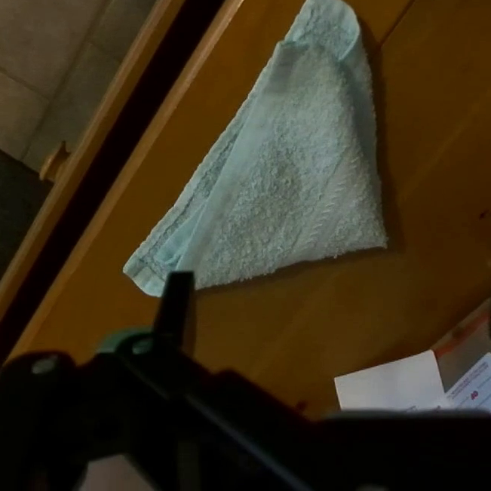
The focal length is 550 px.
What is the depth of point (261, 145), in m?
0.350
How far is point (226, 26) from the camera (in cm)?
32.7
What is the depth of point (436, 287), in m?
0.398
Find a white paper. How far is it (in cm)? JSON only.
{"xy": [394, 386], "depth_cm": 41.1}
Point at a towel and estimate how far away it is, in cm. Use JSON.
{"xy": [277, 207], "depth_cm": 37.0}
